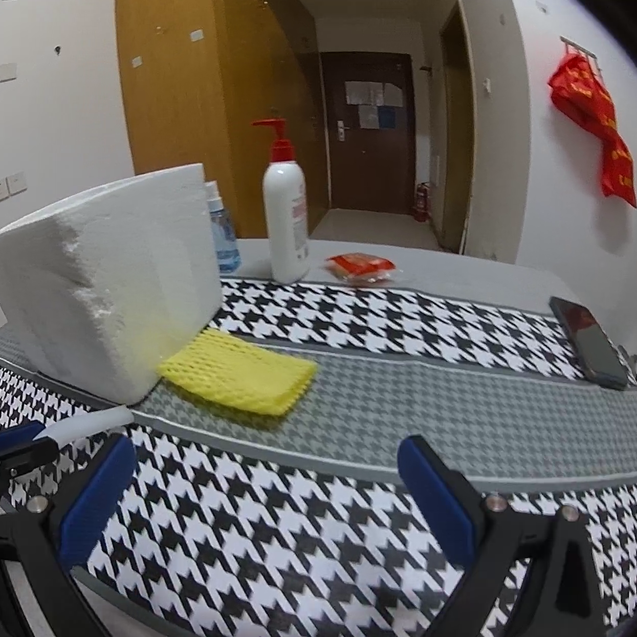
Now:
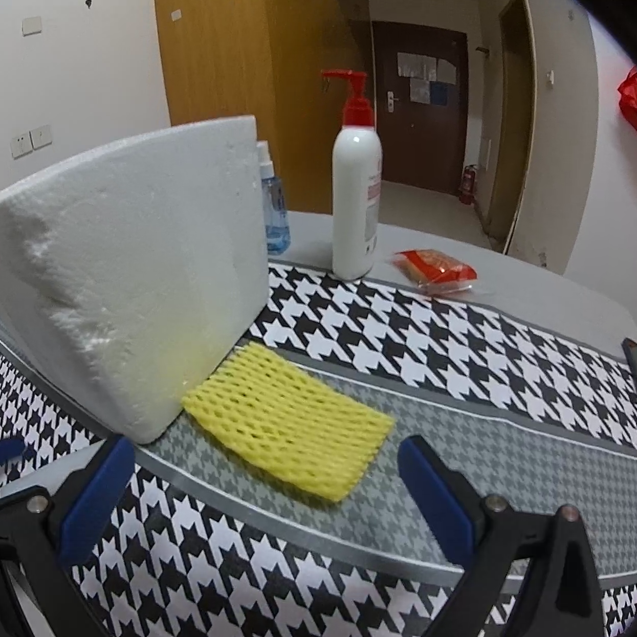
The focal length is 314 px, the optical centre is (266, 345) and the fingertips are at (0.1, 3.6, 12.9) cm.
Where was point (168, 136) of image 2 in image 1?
[142, 181]
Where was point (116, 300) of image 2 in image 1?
[115, 285]
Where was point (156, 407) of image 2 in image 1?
[140, 369]
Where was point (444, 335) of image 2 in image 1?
[365, 312]
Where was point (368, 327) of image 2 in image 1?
[300, 313]
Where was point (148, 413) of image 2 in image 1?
[134, 373]
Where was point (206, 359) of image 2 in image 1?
[175, 341]
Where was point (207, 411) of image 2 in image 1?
[177, 370]
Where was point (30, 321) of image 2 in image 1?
[47, 308]
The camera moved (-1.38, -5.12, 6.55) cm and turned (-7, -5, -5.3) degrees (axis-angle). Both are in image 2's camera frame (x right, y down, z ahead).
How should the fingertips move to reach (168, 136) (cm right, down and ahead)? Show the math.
Same point in image 1: (142, 181)
Lens distortion: too large to triangulate
Depth ≈ 11.5 cm
Right of the camera ≈ -4.5 cm
Down from the camera ≈ -9.6 cm
Offset = (right, down, depth) − fingertips = (-4.5, -9.6, 11.5) − (0.1, 3.6, 12.9) = (-4.6, -13.2, -1.4) cm
Would closing now pinch that exact spot? no
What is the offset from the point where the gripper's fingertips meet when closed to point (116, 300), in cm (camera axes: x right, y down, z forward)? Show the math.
Same point in image 1: (115, 285)
Lens distortion: too large to triangulate
Depth ≈ 12.3 cm
Right of the camera ≈ -6.4 cm
Down from the camera ≈ -1.9 cm
Offset = (right, down, depth) − fingertips = (-6.4, -1.9, 12.3) − (0.1, 3.6, 12.9) = (-6.5, -5.5, -0.6) cm
Would closing now pinch that exact spot? no
